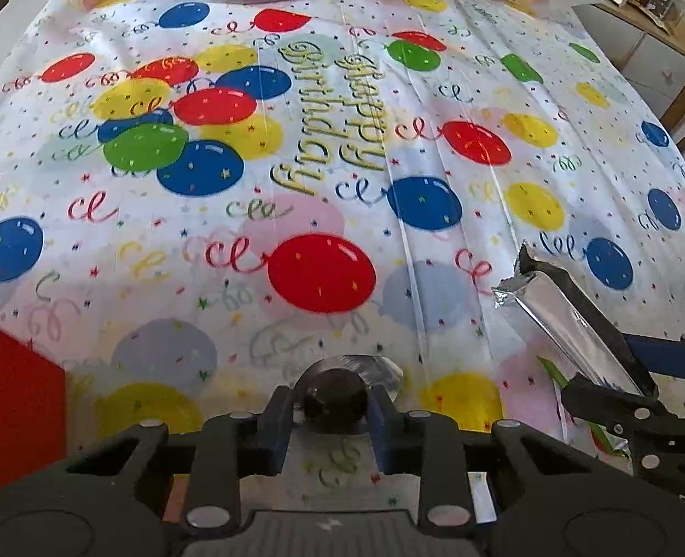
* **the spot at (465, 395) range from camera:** 18.0 cm.
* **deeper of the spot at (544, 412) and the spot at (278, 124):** The spot at (278, 124).
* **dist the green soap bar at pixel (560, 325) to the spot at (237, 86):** No green soap bar in this image.
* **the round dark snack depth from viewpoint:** 14.8 cm.
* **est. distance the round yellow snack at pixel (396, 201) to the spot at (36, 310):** Round yellow snack not found.
